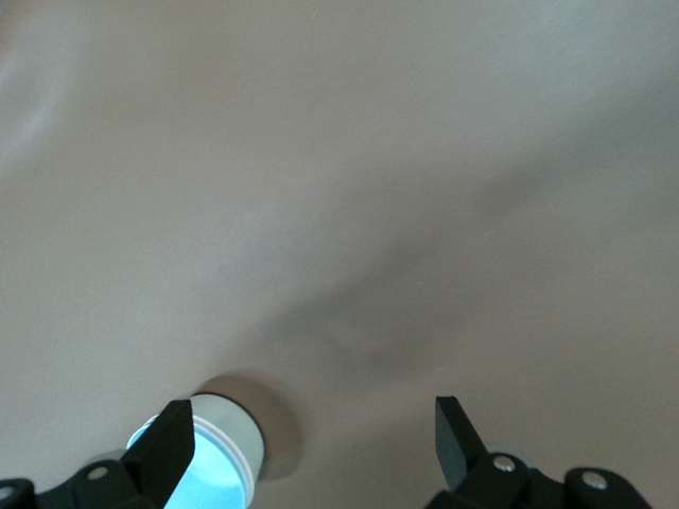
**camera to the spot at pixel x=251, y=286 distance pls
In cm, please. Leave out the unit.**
34.8

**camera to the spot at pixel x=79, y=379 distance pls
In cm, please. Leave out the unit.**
44.0

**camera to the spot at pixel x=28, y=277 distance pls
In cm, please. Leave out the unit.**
42.1

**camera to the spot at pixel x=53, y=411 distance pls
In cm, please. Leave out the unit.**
47.2

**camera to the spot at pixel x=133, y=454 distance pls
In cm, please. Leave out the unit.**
11.5

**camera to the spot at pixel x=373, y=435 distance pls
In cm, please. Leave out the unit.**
35.6

